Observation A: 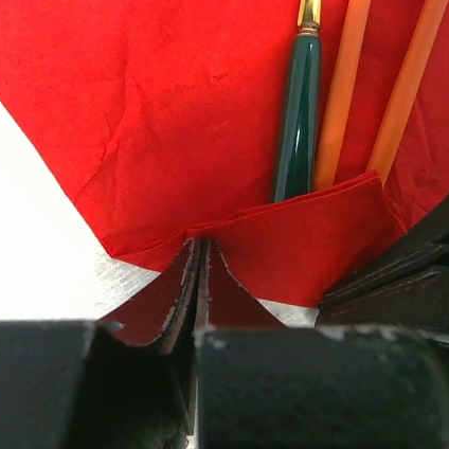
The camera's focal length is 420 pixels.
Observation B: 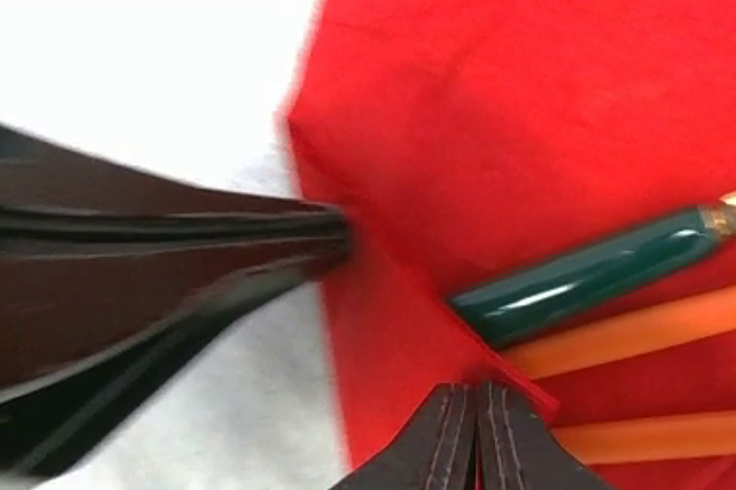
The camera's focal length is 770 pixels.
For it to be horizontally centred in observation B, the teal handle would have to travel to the left.
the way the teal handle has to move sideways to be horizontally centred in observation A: left.
